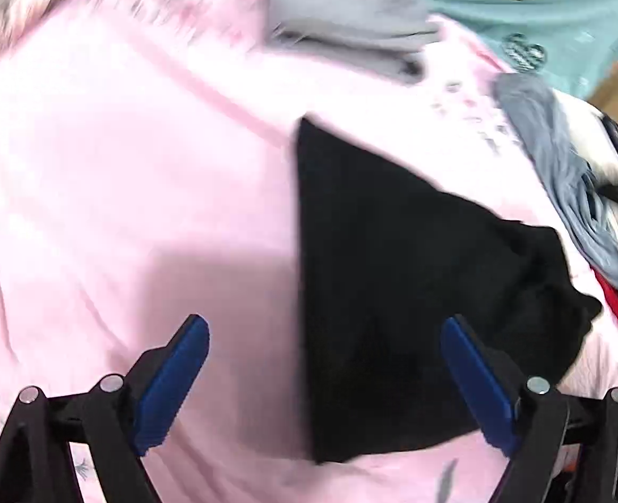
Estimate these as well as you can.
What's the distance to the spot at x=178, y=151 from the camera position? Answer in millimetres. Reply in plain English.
The spot at x=178, y=151 is at a depth of 237 millimetres.
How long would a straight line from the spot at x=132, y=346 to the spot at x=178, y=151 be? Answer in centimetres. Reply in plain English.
Between the spot at x=132, y=346 and the spot at x=178, y=151, the distance is 15.3 centimetres.
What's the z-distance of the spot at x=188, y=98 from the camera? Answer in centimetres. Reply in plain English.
Looking through the camera, the spot at x=188, y=98 is about 26.3 centimetres away.
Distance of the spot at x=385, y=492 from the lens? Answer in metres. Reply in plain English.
Relative to the camera, the spot at x=385, y=492 sits at a depth of 0.167 metres.
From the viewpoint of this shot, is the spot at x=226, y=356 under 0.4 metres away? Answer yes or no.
Yes.
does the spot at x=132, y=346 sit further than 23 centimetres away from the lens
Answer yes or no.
No.
